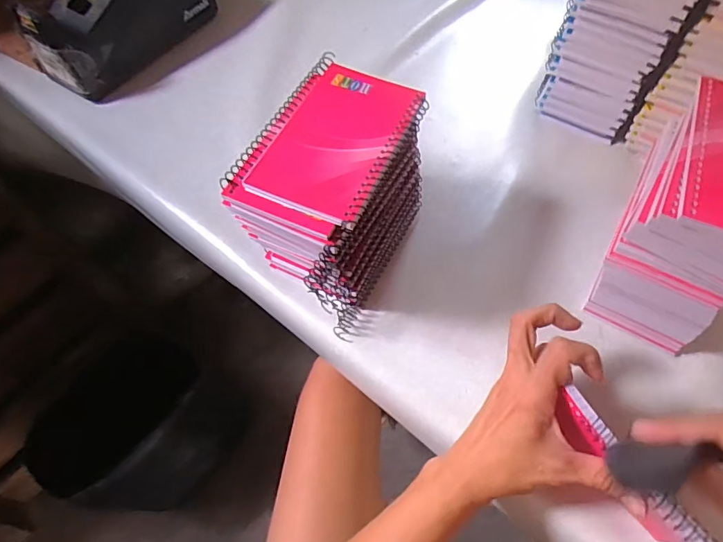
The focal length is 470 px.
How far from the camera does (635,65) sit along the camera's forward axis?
39.9cm

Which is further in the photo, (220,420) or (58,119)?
(220,420)

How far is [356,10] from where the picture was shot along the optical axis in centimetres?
60.2

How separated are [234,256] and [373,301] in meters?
0.139

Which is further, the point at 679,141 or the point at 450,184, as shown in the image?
the point at 450,184

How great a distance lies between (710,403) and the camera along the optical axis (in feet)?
1.129

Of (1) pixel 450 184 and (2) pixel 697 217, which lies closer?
(2) pixel 697 217

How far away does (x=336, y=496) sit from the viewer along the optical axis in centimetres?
44.9

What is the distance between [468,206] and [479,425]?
0.699ft

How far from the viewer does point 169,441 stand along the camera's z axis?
33.75 inches

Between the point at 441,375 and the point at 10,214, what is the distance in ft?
2.687

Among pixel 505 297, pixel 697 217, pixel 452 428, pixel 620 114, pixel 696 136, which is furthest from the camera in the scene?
pixel 620 114

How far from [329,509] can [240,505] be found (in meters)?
0.706

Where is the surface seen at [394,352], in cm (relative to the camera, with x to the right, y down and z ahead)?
(2.8, 6.7, 38.1)

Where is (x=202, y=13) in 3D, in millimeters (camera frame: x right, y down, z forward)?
(-190, -312, 585)

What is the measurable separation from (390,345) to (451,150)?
8.54 inches

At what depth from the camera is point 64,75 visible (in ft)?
1.755

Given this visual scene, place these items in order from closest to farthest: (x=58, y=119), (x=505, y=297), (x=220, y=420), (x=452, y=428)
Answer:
(x=452, y=428)
(x=505, y=297)
(x=58, y=119)
(x=220, y=420)

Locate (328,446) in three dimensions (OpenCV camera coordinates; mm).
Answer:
(-32, 175, 471)

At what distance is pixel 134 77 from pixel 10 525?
93.2cm

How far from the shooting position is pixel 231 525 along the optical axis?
1.030m

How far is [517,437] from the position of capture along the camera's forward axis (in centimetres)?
28.4

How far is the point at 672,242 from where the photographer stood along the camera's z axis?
0.274 metres
